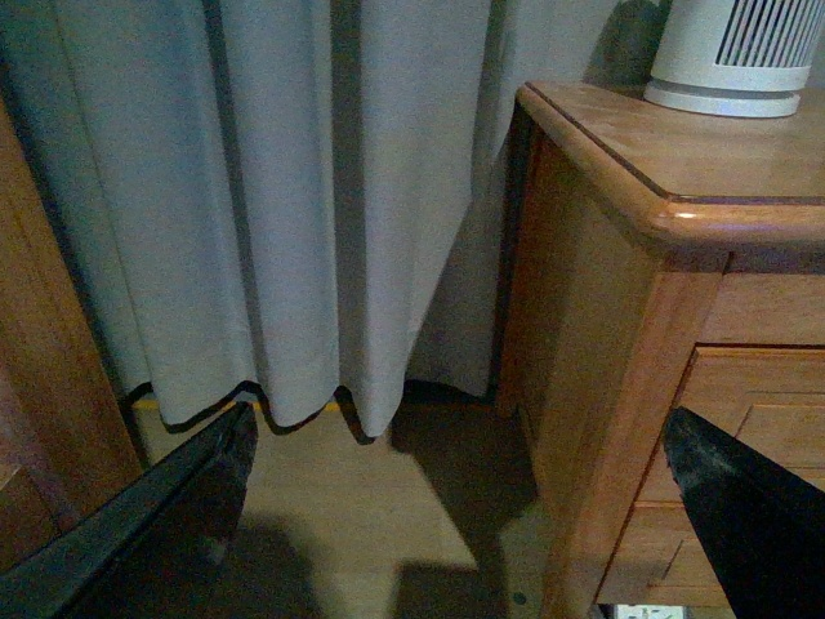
how far do the fingers have to go forward to get to the drawer located at 763,393
Measure in cm. Return JSON. -> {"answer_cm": 18.5}
Looking down from my wrist, is the drawer located at 763,393 off to my left? Return JSON. -> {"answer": false}
